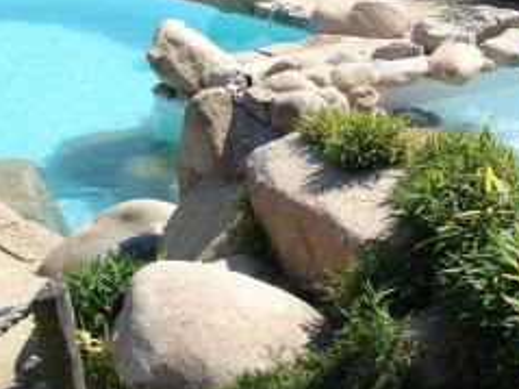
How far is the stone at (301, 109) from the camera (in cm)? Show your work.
Endpoints: (271, 125), (319, 92)
True size ≈ 36.7 cm
Size in the image = √((319 − 271)² + (125 − 92)²) = 58 px
Focal length ≈ 1200 px
Depth = focal length × true size / size in the image = 1200 × 36.7 / 58 = 759.3 cm
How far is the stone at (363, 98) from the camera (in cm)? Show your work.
Endpoints: (346, 97), (380, 97)
True size ≈ 25.0 cm
Size in the image = 380 − 346 = 34 px
Depth = focal length × true size / size in the image = 1200 × 25.0 / 34 = 882.4 cm
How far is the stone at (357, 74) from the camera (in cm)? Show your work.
Endpoints: (331, 79), (376, 71)
True size ≈ 36.2 cm
Size in the image = √((376 − 331)² + (79 − 71)²) = 46 px
Depth = focal length × true size / size in the image = 1200 × 36.2 / 46 = 944.3 cm
